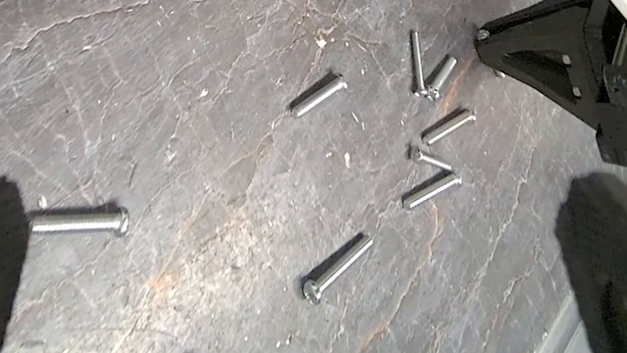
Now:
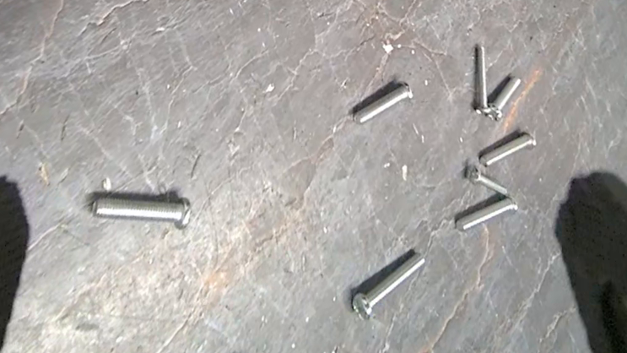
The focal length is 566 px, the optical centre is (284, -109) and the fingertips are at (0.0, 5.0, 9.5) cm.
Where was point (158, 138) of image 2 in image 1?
[92, 152]
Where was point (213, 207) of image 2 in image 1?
[153, 213]
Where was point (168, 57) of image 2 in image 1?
[97, 73]
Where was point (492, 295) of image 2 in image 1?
[445, 268]
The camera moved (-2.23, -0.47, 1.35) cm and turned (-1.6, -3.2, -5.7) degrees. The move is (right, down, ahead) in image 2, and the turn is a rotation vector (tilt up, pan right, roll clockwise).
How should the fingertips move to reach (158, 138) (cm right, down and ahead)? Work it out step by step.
In image 1: (92, 152)
Lens distortion: small
Without the rotation = (92, 152) rotated by (1.6, 3.2, 5.7) degrees = (105, 110)
Shift in x = 105 - 158 = -53 px
Pixels from centre = 105 - 284 = -179 px
Depth = (focal length × move right - pixels from centre × move ahead) / shift = (566 × (-2.23) - (-179) × 1.35) / (-53) = (-1262.18 - (-241.65)) / (-53) = -1020.53 / (-53) = 19.3 cm
Right of the camera ≈ -4.3 cm
Down from the camera ≈ 7.9 cm
Offset = (right, down, depth) - fingertips = (-4.3, 7.9, 19.3) - (0.0, 5.0, 9.5) = (-4.3, 2.9, 9.8) cm
Between the fingers? no
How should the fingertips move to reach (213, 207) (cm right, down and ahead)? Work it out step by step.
In image 1: (153, 213)
Lens distortion: small
Without the rotation = (153, 213) rotated by (1.6, 3.2, 5.7) degrees = (158, 176)
Shift in x = 158 - 213 = -55 px
Pixels from centre = 158 - 284 = -126 px
Depth = (focal length × move right - pixels from centre × move ahead) / shift = (566 × (-2.23) - (-126) × 1.35) / (-55) = (-1262.18 - (-170.1)) / (-55) = -1092.08 / (-55) = 19.9 cm
Right of the camera ≈ -2.5 cm
Down from the camera ≈ 10.5 cm
Offset = (right, down, depth) - fingertips = (-2.5, 10.5, 19.9) - (0.0, 5.0, 9.5) = (-2.5, 5.5, 10.4) cm
Between the fingers? no
